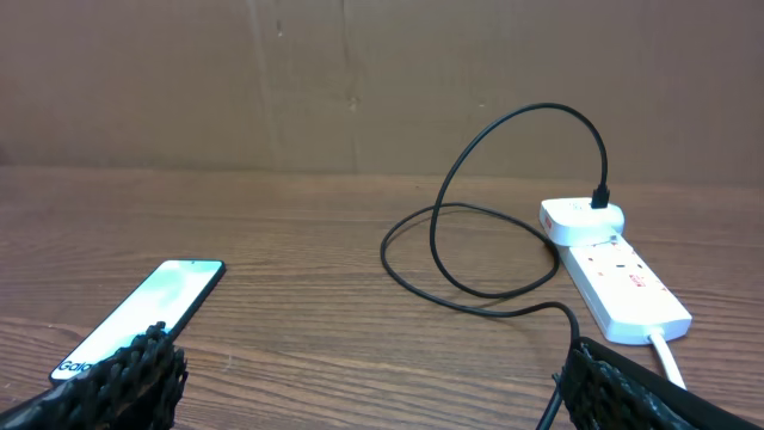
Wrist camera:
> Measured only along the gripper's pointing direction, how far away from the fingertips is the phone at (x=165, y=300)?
Approx. 22.9 cm.
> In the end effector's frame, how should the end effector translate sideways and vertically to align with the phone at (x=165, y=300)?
Left 20.7 cm, then down 15.9 cm.
